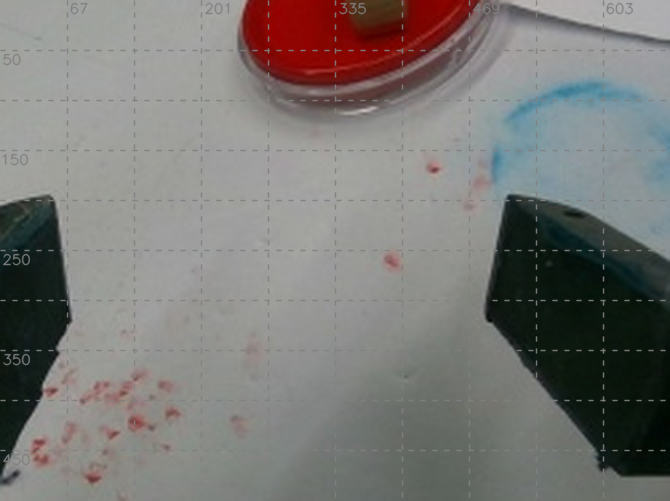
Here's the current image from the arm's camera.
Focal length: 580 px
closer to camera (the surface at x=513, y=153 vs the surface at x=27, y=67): surface at x=513, y=153
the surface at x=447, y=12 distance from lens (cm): 16.5
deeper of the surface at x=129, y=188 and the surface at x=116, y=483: surface at x=129, y=188
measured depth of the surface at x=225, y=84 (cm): 19.8
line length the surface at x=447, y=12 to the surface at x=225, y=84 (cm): 7.6
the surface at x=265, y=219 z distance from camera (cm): 16.3
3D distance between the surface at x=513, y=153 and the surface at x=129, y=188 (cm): 11.6
